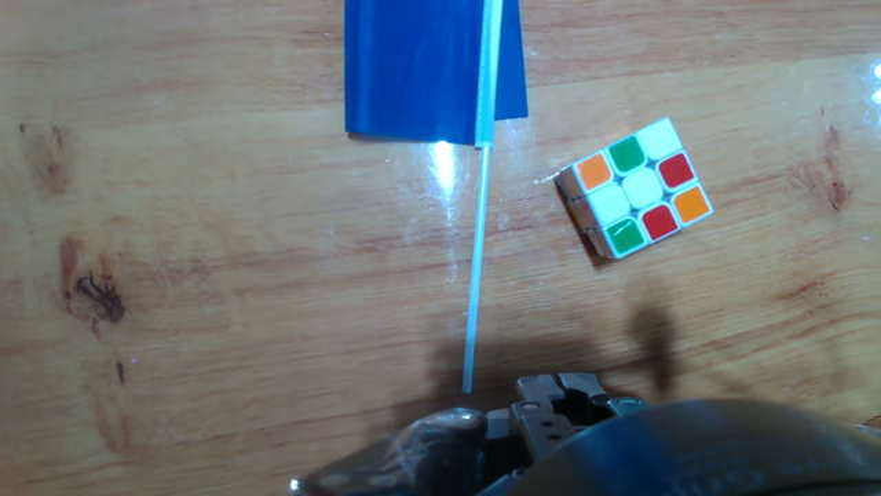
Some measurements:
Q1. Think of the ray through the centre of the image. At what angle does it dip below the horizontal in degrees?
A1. about 88 degrees

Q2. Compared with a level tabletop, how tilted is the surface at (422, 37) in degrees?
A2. about 2 degrees

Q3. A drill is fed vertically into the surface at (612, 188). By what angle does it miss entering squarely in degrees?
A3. about 3 degrees

